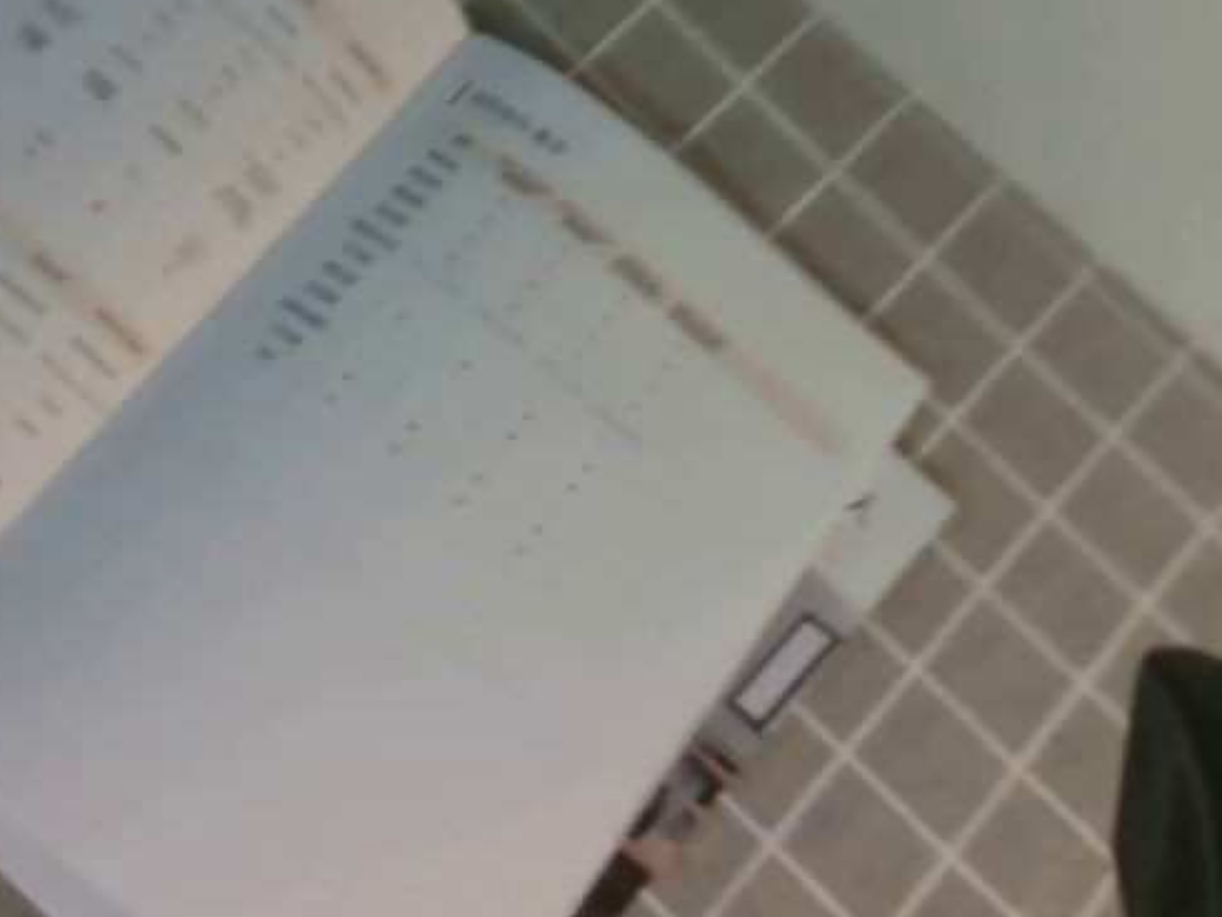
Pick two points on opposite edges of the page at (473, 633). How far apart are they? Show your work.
Real size ≈ 19.9 cm
Edge pixels: (179, 357), (643, 793)
Size in the image = √((643 - 179)² + (793 - 357)²) = 637 px
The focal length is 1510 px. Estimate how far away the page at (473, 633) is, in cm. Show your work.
Depth = focal length × real size / size in the image = 1510 × 19.9 / 637 = 47.2 cm
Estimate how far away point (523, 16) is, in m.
0.537
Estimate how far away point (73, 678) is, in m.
0.450
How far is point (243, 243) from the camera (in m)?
0.472
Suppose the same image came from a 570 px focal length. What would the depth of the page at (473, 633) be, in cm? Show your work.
Depth = focal length × real size / size in the image = 570 × 19.9 / 637 = 17.8 cm
